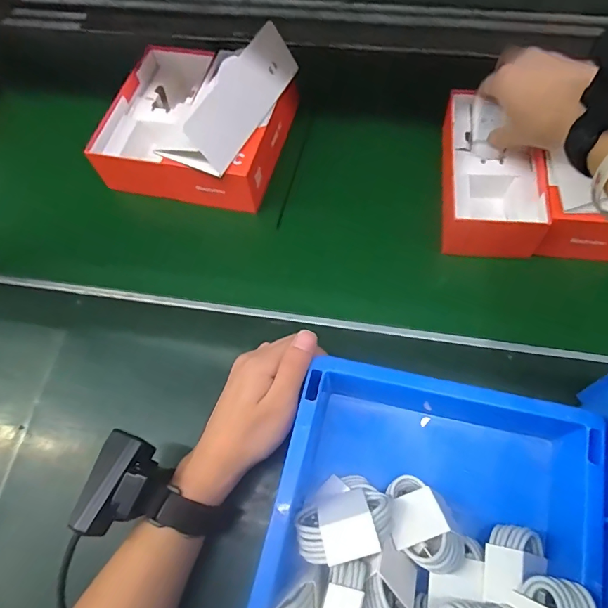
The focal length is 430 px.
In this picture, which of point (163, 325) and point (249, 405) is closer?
point (249, 405)

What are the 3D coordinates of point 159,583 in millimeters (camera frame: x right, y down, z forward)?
(-98, 191, 281)

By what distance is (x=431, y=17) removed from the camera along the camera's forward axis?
0.622 metres

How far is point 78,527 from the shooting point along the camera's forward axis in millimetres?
285

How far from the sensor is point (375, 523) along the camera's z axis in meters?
0.265

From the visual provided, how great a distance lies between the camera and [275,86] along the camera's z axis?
47.7cm

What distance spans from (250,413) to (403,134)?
408 millimetres

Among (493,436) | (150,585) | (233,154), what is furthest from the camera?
(233,154)

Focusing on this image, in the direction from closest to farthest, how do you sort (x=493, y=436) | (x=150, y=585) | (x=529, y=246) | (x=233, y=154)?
1. (x=150, y=585)
2. (x=493, y=436)
3. (x=529, y=246)
4. (x=233, y=154)

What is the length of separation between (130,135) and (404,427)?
0.431 m

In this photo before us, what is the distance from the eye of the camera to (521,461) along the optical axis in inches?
12.64

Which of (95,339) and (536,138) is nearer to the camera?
(536,138)

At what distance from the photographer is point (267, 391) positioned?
310 mm

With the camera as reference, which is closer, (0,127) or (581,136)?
(581,136)

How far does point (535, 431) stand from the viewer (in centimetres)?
31.6

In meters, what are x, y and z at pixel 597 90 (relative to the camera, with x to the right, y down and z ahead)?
(0.194, -0.140, 0.284)

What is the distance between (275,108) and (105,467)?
1.264 ft

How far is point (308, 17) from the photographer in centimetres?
62.9

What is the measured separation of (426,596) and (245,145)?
16.70 inches

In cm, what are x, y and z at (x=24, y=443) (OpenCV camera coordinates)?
(-24.2, 12.3, 37.9)

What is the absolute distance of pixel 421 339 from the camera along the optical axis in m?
0.390

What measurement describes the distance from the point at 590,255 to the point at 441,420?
220mm

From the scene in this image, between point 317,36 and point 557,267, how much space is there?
0.463m
